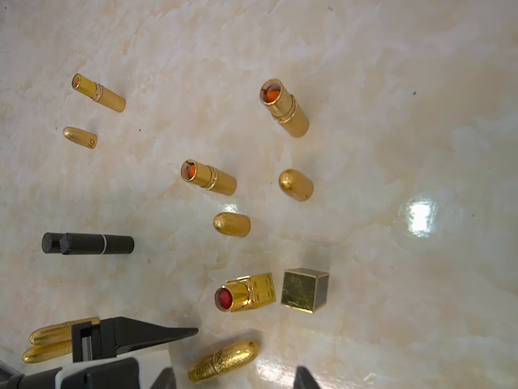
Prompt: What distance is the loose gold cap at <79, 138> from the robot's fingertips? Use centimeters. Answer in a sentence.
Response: The distance from the fingertips to the loose gold cap at <79, 138> is 37.0 cm.

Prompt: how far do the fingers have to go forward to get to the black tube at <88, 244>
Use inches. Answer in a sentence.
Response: The fingertips would come level with the black tube at <88, 244> after a forward move of 7.1 in.

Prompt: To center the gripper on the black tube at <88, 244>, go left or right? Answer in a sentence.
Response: In this image, the black tube at <88, 244> sits on the gripper's left.

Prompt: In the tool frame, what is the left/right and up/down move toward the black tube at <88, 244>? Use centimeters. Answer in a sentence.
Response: In gripper coordinates, pointing the fingers straight at the black tube at <88, 244> calls for a shift of 14.9 cm left and 4.9 cm down.

